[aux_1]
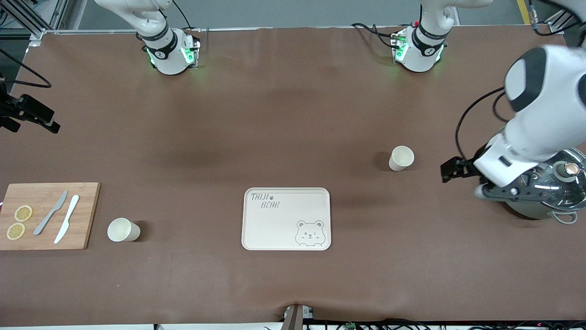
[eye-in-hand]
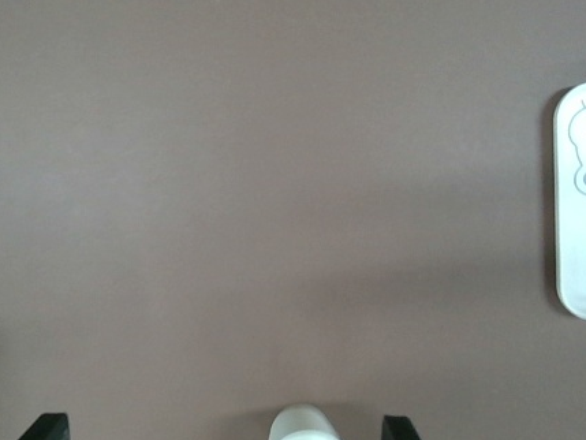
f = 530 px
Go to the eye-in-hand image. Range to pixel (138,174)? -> Roughly 49.0 centimetres from the viewpoint.
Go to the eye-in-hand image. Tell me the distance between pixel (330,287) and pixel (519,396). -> My estimate is 22.0 centimetres.
